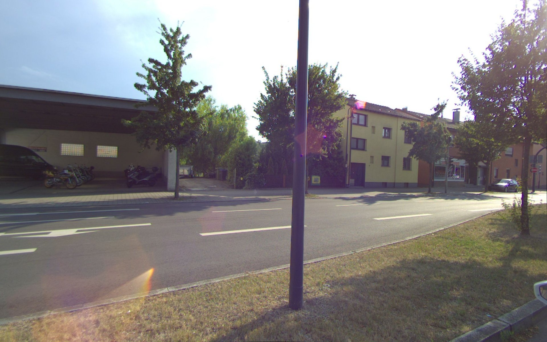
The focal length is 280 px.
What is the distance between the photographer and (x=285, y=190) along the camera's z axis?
1946 centimetres

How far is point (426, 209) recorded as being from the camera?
11734 millimetres

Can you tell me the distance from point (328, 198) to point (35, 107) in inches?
724

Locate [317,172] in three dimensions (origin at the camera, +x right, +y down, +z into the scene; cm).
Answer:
(362, -4, 2403)

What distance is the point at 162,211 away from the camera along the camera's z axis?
31.2 ft

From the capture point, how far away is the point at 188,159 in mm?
30926

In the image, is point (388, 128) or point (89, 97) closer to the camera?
point (89, 97)

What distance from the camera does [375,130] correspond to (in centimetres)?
2728

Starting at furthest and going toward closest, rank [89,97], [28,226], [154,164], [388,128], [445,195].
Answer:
[154,164], [388,128], [445,195], [89,97], [28,226]

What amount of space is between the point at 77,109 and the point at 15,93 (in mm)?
4584

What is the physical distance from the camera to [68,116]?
21.1m

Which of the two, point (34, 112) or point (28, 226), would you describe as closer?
point (28, 226)

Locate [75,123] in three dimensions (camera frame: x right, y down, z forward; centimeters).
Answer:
(-1757, -416, 2460)

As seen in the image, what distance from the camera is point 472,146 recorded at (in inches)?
1150

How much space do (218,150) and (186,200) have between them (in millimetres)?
15478

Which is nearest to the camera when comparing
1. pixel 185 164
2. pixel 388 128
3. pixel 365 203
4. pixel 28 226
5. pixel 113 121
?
pixel 28 226

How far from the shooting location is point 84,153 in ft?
102

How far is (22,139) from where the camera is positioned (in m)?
29.0

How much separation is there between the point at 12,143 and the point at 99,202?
2625cm

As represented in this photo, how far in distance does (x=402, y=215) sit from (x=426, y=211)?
6.85 feet

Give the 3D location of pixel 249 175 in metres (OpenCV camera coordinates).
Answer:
(-1.94, 0.20, 20.53)

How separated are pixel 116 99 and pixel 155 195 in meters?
6.29

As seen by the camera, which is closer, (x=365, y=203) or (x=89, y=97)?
(x=365, y=203)
